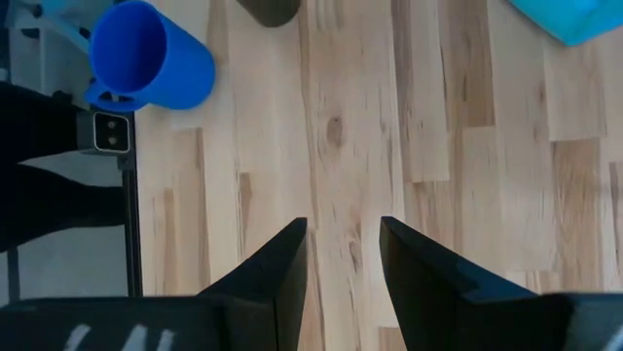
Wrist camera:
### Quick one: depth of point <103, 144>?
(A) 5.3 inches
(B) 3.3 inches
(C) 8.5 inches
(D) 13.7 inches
D

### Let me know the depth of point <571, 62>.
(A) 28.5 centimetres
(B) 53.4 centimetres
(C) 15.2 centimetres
A

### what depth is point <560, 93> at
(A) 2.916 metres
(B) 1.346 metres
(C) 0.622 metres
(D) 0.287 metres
D

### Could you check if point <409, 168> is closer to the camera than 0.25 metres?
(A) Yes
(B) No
B

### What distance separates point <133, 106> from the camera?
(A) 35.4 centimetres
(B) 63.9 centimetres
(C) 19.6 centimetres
A

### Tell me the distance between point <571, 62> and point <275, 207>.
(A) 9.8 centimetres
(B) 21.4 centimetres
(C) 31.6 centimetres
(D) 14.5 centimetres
C

